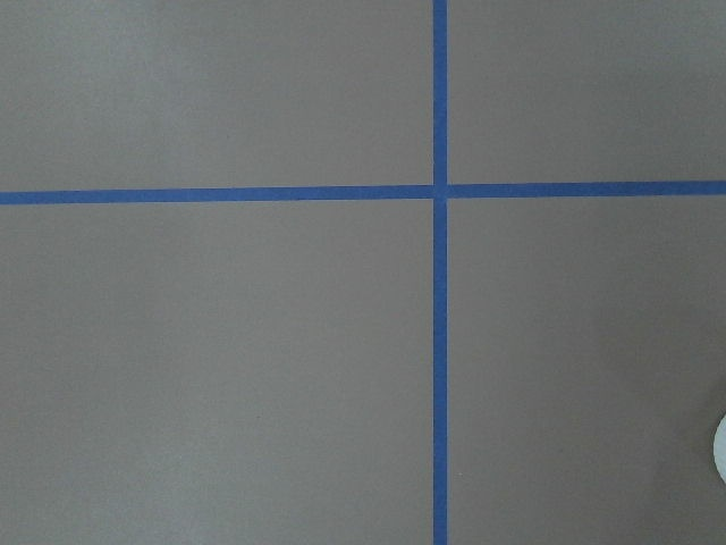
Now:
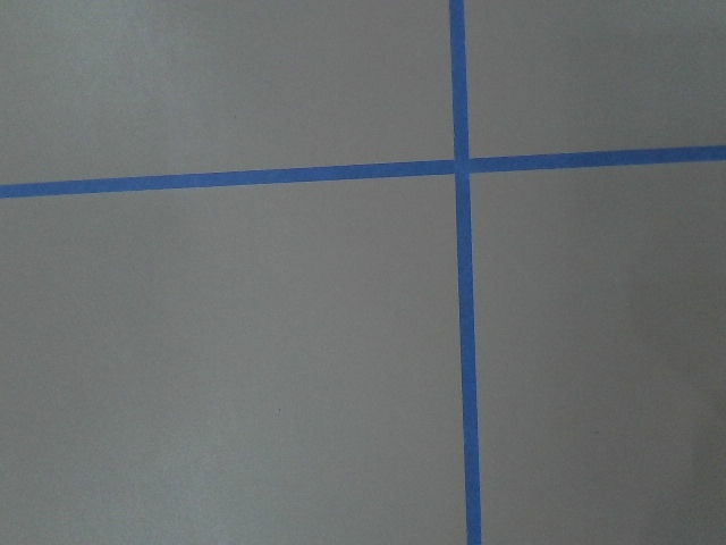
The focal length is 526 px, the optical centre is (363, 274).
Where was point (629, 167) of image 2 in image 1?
[596, 198]
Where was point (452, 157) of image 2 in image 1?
[431, 182]
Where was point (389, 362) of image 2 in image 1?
[365, 375]
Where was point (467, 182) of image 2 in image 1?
[445, 206]
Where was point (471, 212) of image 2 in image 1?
[447, 235]
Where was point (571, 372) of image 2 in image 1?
[537, 391]
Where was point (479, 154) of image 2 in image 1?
[456, 181]
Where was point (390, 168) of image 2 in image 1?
[373, 191]
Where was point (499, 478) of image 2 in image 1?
[466, 490]
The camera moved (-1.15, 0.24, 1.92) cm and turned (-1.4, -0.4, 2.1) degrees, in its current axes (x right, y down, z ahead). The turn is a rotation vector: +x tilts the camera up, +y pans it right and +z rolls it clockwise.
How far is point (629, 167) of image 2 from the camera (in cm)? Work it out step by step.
Same point in image 1: (596, 198)
Lens distortion: small
Corrected for the turn = (596, 198) rotated by (1.4, 0.4, -2.1) degrees = (598, 176)
Disparity in x = 598 − 629 = -31 px
Pixels from centre = 598 − 363 = 235 px
Depth = (focal length × move right − pixels from centre × move ahead) ÷ disparity = (526 × (-1.15) − 235 × 1.92) ÷ (-31) = (-604.9 − 451.2) ÷ (-31) = -1056.1 ÷ (-31) = 34.1 cm
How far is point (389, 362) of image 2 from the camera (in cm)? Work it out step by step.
Same point in image 1: (365, 375)
Lens distortion: small
Corrected for the turn = (365, 375) rotated by (1.4, 0.4, -2.1) degrees = (372, 362)
Disparity in x = 372 − 389 = -17 px
Pixels from centre = 372 − 363 = 9 px
Depth = (focal length × move right − pixels from centre × move ahead) ÷ disparity = (526 × (-1.15) − 9 × 1.92) ÷ (-17) = (-604.9 − 17.28) ÷ (-17) = -622.18 ÷ (-17) = 36.6 cm
